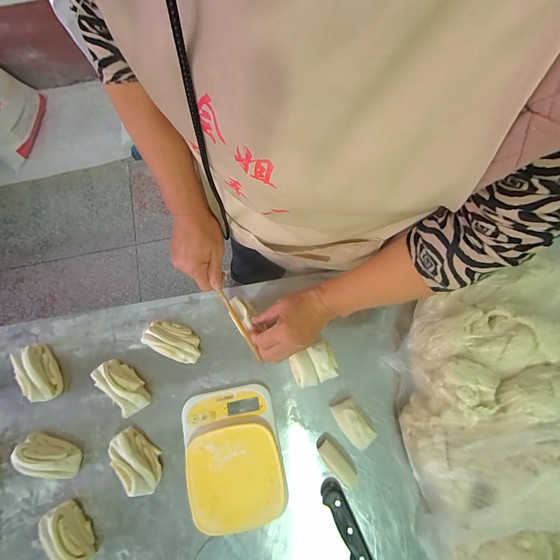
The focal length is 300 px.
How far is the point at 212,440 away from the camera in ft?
1.54

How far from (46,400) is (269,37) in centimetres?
61.4

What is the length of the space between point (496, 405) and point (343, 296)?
9.44 inches

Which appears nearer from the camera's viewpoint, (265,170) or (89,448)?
(265,170)

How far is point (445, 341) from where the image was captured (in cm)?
43.5

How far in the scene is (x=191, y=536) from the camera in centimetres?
46.8

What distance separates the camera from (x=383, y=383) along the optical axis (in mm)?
521

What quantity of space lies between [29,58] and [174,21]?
195.2cm

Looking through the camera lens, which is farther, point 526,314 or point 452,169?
point 526,314

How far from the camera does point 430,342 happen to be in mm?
450

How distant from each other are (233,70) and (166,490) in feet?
1.89

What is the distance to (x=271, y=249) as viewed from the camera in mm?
400

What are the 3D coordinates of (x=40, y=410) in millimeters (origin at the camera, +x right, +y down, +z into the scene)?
(-403, 220, 507)

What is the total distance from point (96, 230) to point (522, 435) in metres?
1.65

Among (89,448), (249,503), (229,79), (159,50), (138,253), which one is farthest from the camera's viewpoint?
(138,253)

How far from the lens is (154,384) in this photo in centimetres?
52.3

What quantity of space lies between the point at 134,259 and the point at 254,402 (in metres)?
1.14

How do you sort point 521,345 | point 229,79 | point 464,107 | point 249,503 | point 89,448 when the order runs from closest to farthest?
point 464,107 < point 229,79 < point 521,345 < point 249,503 < point 89,448

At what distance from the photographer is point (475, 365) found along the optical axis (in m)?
0.41

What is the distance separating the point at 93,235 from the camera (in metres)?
1.44

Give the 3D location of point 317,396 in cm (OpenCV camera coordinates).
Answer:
(6.3, 19.9, 51.3)

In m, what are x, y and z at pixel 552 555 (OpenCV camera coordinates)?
(0.333, 0.337, 0.367)
